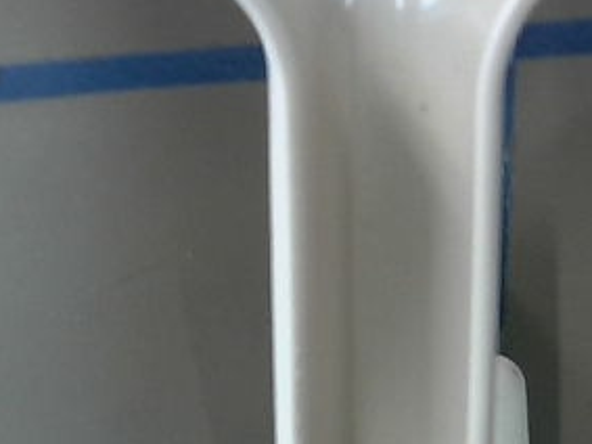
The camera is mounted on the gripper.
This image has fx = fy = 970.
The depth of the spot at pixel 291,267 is 14.5 centimeters.
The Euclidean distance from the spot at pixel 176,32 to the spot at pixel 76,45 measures 2.7 centimeters.
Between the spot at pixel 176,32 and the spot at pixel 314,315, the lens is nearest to the spot at pixel 314,315.
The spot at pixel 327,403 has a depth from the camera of 14.7 centimeters.
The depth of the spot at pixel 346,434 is 15.0 centimeters.
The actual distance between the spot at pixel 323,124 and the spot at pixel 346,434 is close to 4.8 centimeters.
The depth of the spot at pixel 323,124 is 15.0 centimeters.
